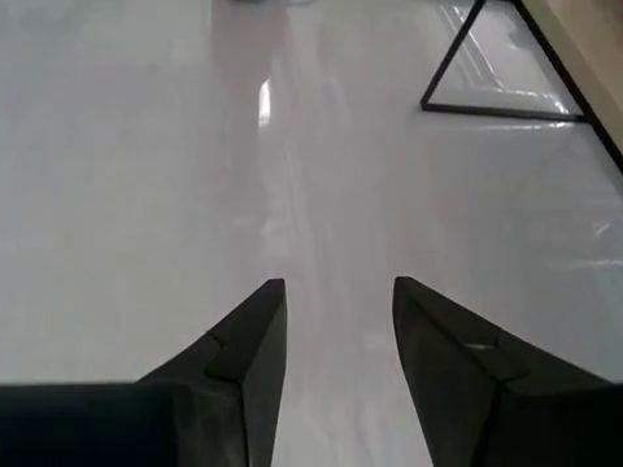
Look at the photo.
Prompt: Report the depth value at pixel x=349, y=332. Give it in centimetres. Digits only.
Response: 28.1

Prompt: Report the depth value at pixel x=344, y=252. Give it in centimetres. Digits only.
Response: 31.3

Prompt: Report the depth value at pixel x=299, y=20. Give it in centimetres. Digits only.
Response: 45.6

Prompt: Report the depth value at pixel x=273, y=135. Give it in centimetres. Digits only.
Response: 35.9

